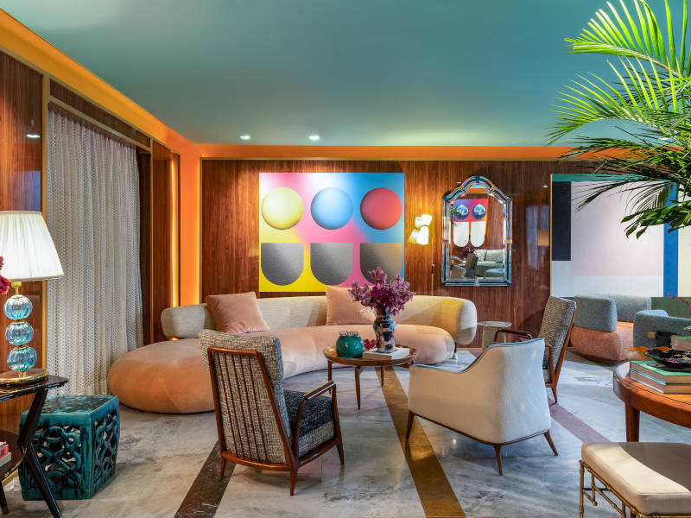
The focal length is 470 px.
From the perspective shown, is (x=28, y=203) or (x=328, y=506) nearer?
(x=328, y=506)

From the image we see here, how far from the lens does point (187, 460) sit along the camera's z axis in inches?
117

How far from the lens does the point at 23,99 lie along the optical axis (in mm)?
3063

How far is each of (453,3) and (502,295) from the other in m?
4.34

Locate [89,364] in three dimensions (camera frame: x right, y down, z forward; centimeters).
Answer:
(-213, 88, 392)

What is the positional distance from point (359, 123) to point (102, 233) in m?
2.77

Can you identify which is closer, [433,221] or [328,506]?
[328,506]

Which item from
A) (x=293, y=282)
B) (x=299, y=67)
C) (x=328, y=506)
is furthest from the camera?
(x=293, y=282)

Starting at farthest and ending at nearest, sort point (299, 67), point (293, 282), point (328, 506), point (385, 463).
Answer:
point (293, 282) → point (299, 67) → point (385, 463) → point (328, 506)

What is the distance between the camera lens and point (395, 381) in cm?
473

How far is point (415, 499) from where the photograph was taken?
246cm

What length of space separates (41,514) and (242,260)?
397cm

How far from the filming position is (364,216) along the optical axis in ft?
20.1

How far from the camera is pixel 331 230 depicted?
6.13 metres

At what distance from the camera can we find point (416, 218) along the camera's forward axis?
20.1 feet

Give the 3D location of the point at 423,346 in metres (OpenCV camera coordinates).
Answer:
(0.87, 0.97, 5.13)

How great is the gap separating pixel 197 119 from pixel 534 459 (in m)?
4.40

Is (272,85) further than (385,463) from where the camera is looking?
Yes

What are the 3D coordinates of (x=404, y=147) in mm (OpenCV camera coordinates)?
(803, -1515, 6281)

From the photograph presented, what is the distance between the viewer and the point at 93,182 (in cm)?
405

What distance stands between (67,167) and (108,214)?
67cm

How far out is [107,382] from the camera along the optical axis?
13.3ft

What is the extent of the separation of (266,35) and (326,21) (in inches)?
17.8
